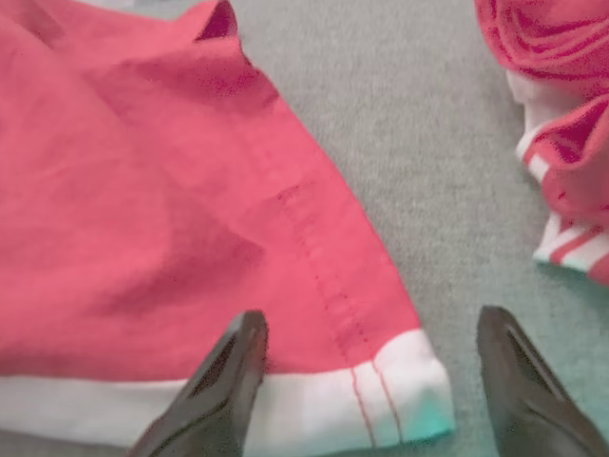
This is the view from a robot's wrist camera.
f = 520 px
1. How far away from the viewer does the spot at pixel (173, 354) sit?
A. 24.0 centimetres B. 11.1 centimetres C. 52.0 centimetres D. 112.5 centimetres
B
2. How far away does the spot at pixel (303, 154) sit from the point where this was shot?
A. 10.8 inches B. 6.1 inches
B
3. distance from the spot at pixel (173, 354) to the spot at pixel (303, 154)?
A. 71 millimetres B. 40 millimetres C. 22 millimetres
A
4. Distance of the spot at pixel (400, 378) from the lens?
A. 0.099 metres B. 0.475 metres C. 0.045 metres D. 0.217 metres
A
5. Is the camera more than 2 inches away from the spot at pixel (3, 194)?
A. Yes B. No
A
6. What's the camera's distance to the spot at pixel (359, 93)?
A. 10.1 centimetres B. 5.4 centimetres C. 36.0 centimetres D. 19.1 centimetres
D
